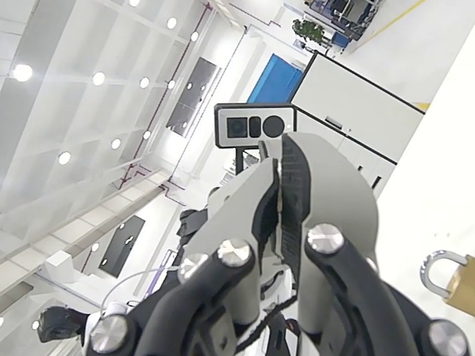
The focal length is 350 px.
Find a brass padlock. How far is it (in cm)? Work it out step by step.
Location: (474, 286)
Edge pixels: (446, 304), (469, 256)
Size in the image = sqrt((469 - 446)^2 + (304 - 256)^2) = 53 px
Real size: about 4.4 cm
Depth = focal length * real size / size in the image = 350 * 4.4 / 53 = 29.1 cm
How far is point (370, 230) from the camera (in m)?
0.10
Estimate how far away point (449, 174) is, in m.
0.41
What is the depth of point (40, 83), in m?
3.85
